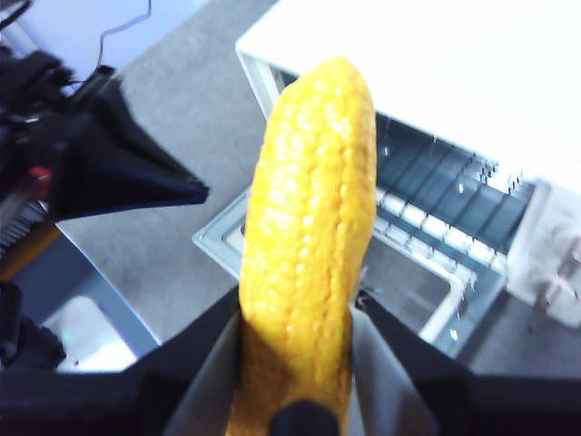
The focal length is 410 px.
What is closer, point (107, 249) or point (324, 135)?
point (324, 135)

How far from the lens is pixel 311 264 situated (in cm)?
10.1

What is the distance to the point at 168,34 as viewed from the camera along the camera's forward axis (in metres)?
0.800

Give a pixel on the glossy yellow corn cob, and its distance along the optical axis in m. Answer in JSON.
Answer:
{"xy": [309, 236], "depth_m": 0.100}

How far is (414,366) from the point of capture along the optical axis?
3.27 inches

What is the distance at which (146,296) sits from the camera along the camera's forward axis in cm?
50.5

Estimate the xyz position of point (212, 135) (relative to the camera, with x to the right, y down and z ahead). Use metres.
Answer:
(-0.130, -0.124, 0.630)

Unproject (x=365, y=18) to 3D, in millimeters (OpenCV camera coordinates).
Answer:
(60, -176, 365)

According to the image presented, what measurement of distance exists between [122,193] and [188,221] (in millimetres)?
315

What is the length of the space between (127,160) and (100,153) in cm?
1.5

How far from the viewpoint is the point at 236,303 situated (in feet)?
0.371

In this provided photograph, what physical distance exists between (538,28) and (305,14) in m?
0.198

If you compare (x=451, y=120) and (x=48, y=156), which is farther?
(x=451, y=120)

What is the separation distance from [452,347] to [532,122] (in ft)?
0.758

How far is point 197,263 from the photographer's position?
51.4 cm

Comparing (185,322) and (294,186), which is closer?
(294,186)

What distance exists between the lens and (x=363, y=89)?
0.351 ft

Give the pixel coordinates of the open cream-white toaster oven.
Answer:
(436,136)

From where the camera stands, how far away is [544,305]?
0.338 metres
